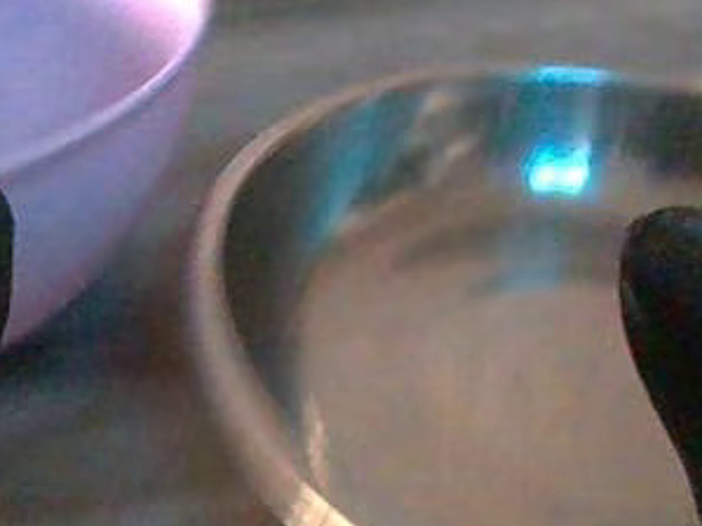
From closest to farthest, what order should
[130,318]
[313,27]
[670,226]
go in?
[670,226], [130,318], [313,27]

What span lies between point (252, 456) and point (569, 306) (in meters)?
0.08

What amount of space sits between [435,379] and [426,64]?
0.14 metres

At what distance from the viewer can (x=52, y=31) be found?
194mm

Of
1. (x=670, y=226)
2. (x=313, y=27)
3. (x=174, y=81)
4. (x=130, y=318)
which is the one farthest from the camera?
(x=313, y=27)

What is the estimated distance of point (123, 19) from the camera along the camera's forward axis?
0.599 ft

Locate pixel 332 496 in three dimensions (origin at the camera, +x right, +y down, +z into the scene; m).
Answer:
(-0.003, 0.035, 0.147)

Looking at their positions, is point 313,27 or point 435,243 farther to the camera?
point 313,27

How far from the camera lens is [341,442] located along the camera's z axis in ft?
0.52

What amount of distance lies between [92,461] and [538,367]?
0.267 ft

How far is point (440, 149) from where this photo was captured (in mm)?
206

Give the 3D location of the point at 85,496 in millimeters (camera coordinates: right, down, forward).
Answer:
(-43, 38, 156)

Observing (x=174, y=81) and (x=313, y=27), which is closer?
(x=174, y=81)

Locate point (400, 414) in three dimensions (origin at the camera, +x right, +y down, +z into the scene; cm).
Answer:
(0.8, 2.5, 16.6)

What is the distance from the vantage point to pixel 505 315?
7.43 inches

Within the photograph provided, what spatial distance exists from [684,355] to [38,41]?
153 mm

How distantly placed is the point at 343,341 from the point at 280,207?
0.03 metres

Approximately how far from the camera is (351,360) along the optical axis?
0.17 m

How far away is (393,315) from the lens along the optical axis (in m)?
0.18

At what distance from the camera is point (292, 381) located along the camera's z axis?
0.16 meters

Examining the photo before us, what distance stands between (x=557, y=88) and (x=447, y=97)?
25mm

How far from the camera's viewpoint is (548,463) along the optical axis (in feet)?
0.53

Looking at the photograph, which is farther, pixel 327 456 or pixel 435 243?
pixel 435 243
